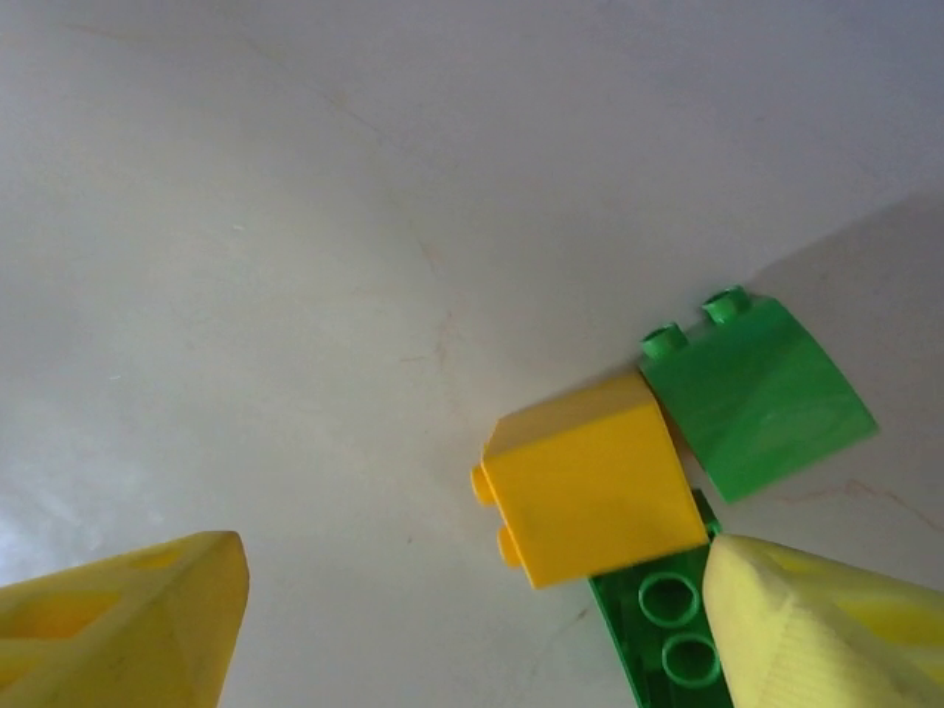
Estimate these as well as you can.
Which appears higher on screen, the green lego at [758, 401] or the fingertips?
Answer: the green lego at [758, 401]
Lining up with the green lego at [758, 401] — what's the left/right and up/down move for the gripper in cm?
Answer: right by 5.6 cm, then up by 1.3 cm
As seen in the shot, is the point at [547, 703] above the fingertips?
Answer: no
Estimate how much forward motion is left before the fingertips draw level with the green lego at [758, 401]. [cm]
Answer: about 2.9 cm
